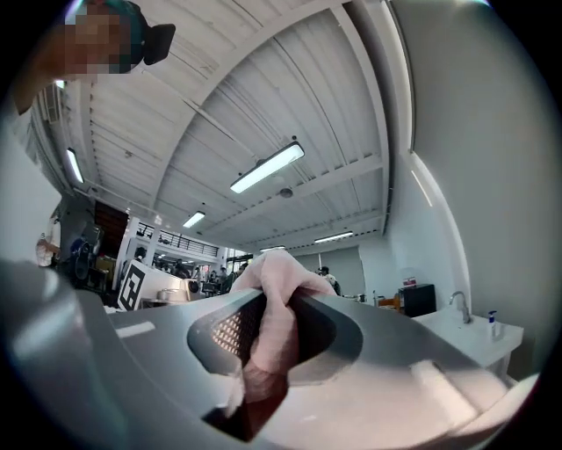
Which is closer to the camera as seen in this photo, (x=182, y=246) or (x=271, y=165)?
(x=271, y=165)

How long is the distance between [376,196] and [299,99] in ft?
8.398

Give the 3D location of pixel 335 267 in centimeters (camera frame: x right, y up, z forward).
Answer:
(231.6, -183.5, 498.7)

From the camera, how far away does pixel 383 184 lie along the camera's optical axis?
1.893m

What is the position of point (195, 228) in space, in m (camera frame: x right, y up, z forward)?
(-2.809, -0.192, 4.055)

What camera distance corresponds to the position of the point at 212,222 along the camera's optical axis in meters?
3.803

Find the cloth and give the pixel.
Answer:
[277, 286]

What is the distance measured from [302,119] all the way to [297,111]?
125 mm

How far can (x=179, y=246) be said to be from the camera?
387.9 centimetres

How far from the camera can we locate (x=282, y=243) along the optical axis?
478.4 cm

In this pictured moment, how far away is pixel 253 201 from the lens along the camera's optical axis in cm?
284.7

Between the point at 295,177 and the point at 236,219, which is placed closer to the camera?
the point at 295,177

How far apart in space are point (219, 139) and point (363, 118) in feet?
5.967

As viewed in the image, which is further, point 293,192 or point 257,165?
point 293,192

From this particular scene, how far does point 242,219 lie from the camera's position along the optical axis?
319.3 cm

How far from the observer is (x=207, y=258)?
4.319 m

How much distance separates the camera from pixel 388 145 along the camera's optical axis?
140.6cm

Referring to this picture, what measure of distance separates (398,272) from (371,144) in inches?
144.61
